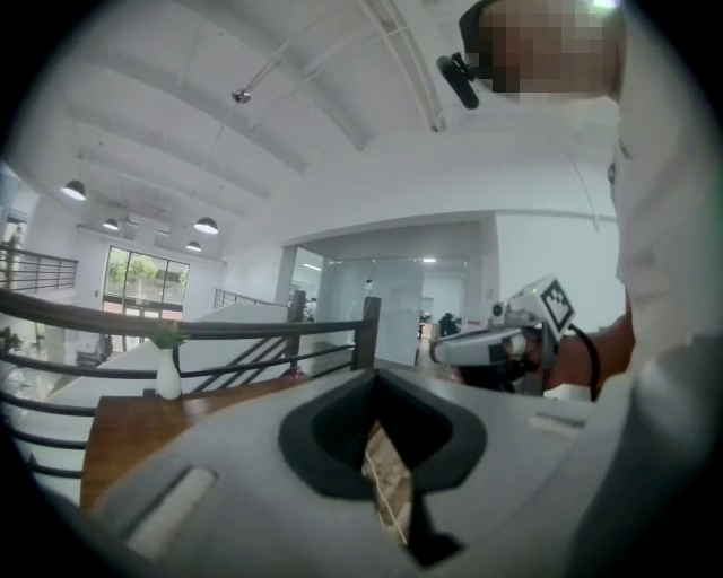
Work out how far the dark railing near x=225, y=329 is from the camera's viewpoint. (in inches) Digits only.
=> 26.3
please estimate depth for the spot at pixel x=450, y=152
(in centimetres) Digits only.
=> 163.1
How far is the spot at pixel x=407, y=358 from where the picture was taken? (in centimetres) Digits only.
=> 365.0
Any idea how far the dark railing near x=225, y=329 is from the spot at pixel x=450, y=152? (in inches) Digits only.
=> 104.8
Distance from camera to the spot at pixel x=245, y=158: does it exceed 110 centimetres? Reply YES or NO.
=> YES.
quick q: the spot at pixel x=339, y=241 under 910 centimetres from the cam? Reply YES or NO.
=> YES.
